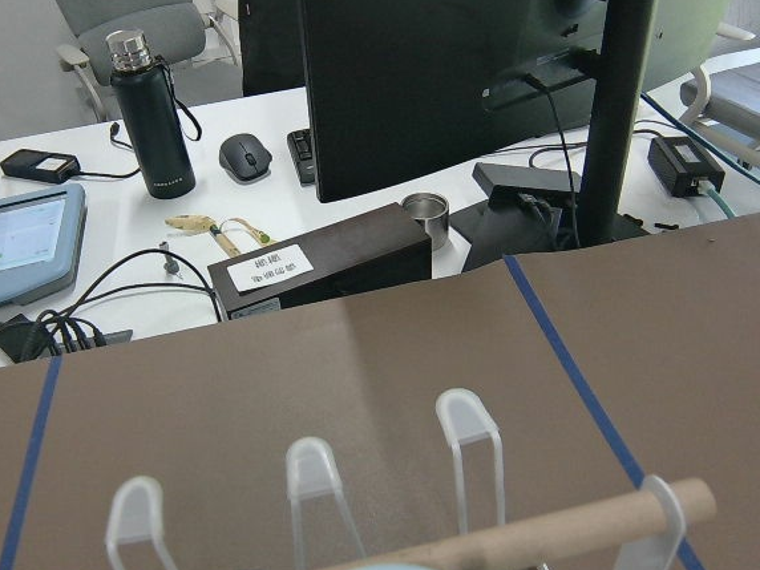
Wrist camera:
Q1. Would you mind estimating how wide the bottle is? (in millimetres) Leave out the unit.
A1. 69

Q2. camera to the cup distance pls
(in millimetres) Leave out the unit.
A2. 729

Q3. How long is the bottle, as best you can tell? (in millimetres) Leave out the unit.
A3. 230

